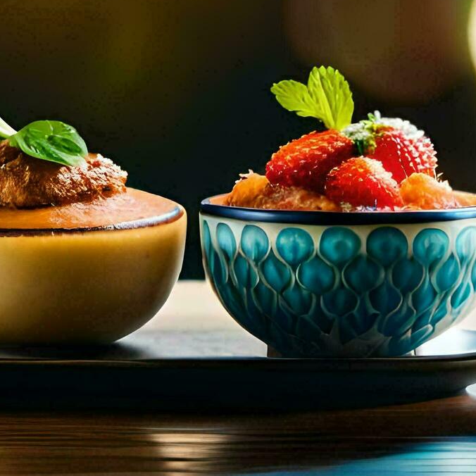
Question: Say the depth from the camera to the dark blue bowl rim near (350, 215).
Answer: 58.4cm

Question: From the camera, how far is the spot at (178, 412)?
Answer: 58.9cm

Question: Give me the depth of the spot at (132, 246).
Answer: 61.0cm

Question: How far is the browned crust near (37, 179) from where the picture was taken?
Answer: 62.0cm

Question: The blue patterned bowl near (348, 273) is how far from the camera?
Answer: 58.8cm

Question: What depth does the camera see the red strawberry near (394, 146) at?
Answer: 62.7cm

